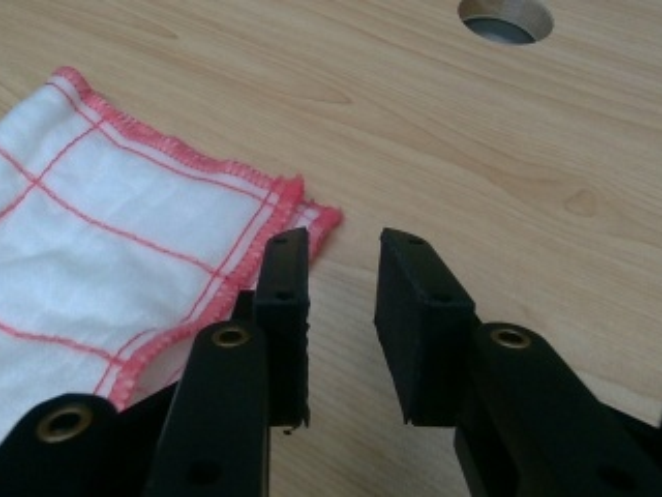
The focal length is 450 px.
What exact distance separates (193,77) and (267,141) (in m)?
0.055

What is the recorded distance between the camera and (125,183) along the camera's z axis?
0.173m

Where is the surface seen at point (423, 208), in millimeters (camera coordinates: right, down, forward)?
(35, -16, 178)

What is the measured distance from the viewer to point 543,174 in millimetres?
190

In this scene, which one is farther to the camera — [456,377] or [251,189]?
[251,189]

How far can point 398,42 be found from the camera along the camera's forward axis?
0.229 metres

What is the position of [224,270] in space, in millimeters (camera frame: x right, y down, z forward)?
(-38, 8, 157)

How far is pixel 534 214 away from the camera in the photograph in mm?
179

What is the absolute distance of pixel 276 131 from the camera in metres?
0.193

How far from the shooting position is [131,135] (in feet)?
0.609

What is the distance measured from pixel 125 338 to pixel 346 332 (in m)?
0.072

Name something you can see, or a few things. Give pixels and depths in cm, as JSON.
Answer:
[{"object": "cloth", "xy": [69, 249], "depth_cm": 15.7}]

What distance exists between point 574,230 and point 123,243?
0.556 ft

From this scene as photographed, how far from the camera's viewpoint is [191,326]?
14.4cm

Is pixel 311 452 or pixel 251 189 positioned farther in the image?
pixel 251 189

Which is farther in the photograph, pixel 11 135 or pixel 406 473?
pixel 11 135

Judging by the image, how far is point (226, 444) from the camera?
5.1 cm

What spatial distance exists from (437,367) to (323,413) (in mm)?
68
